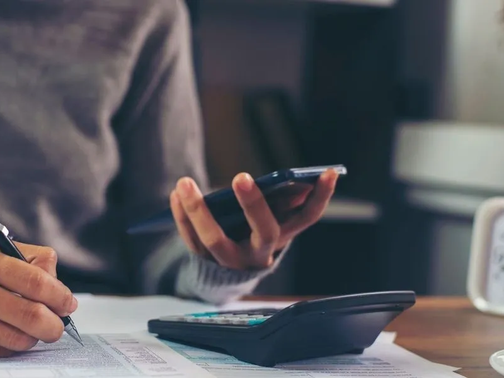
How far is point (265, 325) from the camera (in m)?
0.520
